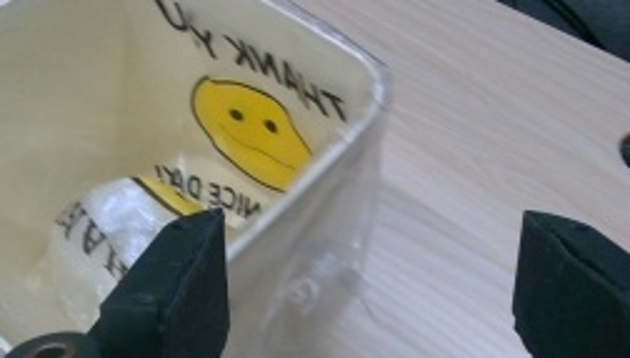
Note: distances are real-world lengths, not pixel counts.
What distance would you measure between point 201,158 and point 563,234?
0.889 feet

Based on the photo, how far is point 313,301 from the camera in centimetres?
20.5

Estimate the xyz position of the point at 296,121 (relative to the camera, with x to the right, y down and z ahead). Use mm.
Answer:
(-9, -27, 264)

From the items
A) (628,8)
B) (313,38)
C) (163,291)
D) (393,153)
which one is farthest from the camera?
(628,8)

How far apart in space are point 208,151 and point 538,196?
21.3 cm

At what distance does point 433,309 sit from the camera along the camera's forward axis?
0.995 feet

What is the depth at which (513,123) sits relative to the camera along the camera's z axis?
0.391 m

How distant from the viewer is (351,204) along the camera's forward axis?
0.206 m

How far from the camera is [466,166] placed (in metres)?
0.366

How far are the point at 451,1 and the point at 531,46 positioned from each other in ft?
0.263

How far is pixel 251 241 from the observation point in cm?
16.1

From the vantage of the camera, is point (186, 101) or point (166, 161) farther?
point (166, 161)

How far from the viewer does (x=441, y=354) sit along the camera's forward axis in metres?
0.287

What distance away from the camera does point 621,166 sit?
369 millimetres

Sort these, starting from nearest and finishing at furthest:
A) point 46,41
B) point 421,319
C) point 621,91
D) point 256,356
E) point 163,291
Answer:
point 163,291
point 256,356
point 46,41
point 421,319
point 621,91

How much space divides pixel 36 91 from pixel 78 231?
2.78 inches

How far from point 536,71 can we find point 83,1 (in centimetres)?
32.6

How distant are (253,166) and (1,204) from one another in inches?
5.12

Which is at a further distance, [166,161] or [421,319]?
[166,161]

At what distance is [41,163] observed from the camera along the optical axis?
0.914 ft

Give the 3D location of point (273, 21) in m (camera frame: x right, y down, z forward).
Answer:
(-0.017, -0.066, 0.234)

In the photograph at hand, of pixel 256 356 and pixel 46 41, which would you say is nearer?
pixel 256 356

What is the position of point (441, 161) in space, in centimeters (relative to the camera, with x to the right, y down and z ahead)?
(8.6, -1.2, 36.8)
